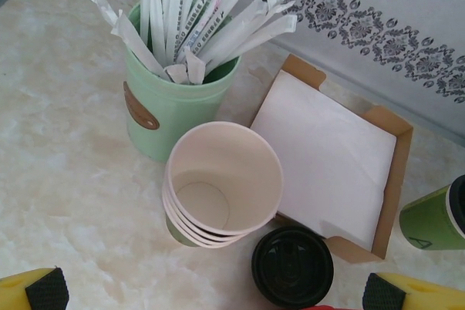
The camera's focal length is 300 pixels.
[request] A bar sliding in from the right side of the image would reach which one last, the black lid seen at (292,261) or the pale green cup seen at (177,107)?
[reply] The pale green cup
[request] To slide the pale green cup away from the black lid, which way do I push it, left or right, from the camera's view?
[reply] Left
